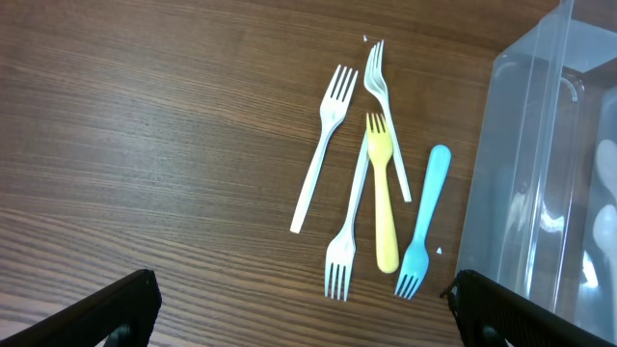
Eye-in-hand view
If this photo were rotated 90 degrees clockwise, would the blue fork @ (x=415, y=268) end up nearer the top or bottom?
bottom
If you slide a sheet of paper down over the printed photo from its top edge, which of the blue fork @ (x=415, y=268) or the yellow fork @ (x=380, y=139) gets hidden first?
the yellow fork
